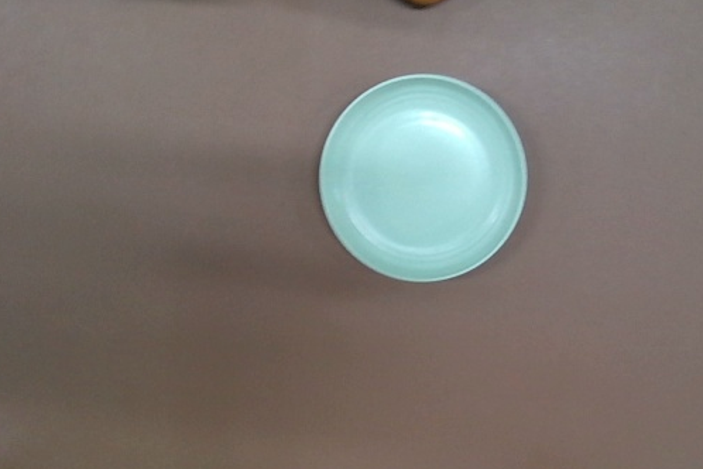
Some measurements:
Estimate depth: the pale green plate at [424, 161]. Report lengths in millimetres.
528 mm.
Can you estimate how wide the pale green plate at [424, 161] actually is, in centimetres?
19.8 cm.
